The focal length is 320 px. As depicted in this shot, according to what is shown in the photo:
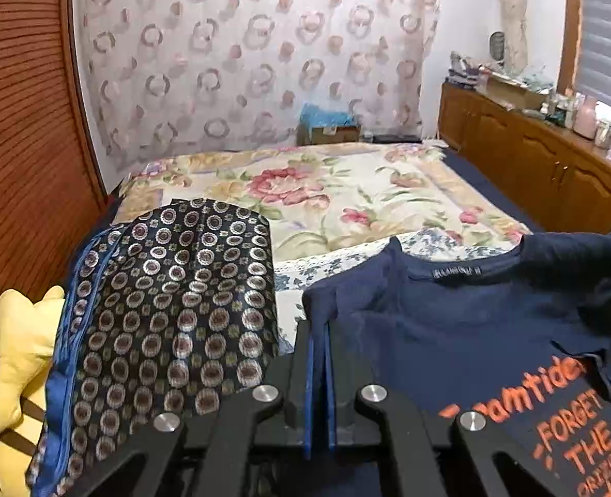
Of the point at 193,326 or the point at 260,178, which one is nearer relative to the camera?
the point at 193,326

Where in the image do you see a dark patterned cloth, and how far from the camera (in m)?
[177,319], 0.205 m

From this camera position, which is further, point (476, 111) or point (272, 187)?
point (476, 111)

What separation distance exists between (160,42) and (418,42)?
1607 millimetres

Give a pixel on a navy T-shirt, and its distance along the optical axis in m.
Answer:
(477, 334), 0.266 m

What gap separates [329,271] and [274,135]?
1472mm

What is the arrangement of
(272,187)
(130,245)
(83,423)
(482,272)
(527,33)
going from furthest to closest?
1. (527,33)
2. (272,187)
3. (482,272)
4. (130,245)
5. (83,423)

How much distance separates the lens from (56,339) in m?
0.19

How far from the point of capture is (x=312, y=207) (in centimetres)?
97.8

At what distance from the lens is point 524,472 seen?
43 millimetres

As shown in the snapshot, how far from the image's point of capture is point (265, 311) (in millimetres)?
221

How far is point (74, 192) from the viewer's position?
799 mm

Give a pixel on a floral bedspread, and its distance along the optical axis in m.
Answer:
(348,200), 1.011 m

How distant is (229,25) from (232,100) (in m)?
0.48

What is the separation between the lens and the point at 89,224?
890mm

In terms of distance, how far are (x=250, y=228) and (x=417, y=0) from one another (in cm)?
211.4

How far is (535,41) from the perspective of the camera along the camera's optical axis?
51.84 inches

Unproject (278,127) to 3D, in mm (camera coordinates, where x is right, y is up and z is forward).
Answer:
(-177, 764, 1918)

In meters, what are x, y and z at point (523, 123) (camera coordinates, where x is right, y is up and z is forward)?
(1.153, 0.668, 1.306)

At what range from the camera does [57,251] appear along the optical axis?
681 millimetres

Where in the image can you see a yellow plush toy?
(19,371)
